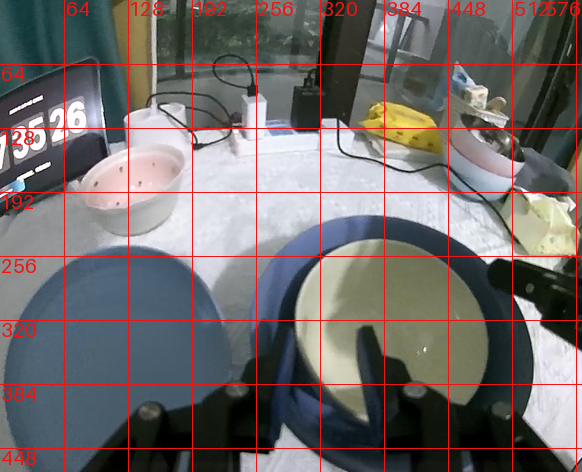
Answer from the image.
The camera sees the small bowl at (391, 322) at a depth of 18.5 centimetres.
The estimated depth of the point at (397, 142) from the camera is 44.2 centimetres.
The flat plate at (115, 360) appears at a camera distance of 17.3 centimetres.
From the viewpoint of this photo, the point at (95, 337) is 18.2 centimetres away.
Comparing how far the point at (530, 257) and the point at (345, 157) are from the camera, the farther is the point at (345, 157).
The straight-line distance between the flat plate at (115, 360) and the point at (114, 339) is 1.7 centimetres.
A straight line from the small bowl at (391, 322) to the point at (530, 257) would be 28.0 centimetres long.
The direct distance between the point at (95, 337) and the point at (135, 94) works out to 35.8 centimetres.
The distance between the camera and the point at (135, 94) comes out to 36.6 centimetres.
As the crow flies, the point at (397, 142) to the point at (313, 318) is 37.8 centimetres.
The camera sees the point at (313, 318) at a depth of 16.7 centimetres.
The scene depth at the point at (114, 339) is 18.4 centimetres.
